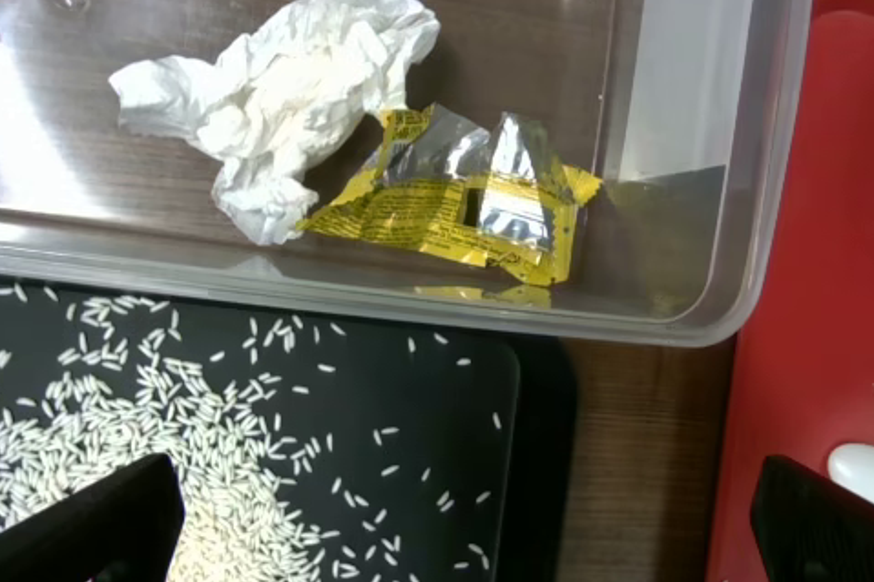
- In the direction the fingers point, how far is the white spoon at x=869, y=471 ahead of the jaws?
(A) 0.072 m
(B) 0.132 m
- (B) 0.132 m
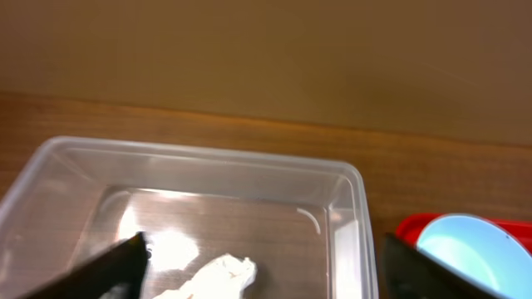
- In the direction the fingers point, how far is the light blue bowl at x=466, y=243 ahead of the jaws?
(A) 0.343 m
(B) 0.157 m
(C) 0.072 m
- (B) 0.157 m
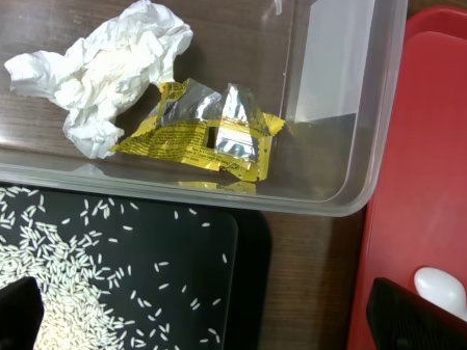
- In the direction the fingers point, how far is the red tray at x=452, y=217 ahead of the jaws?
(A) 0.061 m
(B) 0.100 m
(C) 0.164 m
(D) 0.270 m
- (C) 0.164 m
